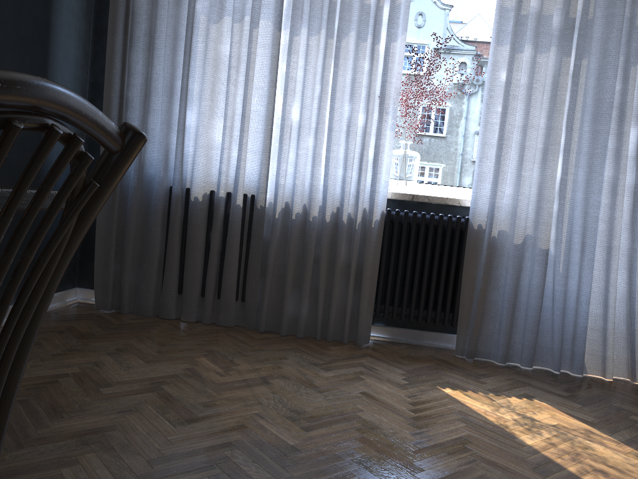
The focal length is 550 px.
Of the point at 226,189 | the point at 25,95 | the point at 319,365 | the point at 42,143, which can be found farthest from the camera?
the point at 226,189

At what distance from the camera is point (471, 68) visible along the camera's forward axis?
3.20 m

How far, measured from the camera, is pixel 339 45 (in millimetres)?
2842

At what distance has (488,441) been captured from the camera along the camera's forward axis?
1874 mm

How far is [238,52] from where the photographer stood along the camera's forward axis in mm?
2964

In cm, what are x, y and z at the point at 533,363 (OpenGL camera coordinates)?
(112, -60, -288)

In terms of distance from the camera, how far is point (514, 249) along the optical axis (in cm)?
282

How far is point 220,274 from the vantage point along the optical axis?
10.1 feet

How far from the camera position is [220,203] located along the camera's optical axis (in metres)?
3.02

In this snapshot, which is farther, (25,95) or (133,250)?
(133,250)

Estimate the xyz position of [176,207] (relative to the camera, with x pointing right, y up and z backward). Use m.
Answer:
(-0.78, 0.22, -3.03)

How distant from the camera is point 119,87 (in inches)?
119

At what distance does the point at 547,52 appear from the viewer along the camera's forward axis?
2750 millimetres

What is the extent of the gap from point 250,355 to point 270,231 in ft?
2.32

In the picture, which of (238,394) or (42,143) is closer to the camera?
(42,143)

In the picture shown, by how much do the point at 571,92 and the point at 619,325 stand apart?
1.20 m

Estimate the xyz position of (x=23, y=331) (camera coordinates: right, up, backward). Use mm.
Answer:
(-279, -78, -522)

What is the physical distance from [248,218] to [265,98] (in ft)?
2.14

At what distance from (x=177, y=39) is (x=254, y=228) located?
3.62ft

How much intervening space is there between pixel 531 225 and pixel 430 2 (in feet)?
4.65

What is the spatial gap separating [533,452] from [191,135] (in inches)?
89.3

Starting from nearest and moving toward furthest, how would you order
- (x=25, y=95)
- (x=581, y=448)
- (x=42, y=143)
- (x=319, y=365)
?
(x=25, y=95)
(x=42, y=143)
(x=581, y=448)
(x=319, y=365)

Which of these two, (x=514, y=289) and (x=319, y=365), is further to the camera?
(x=514, y=289)
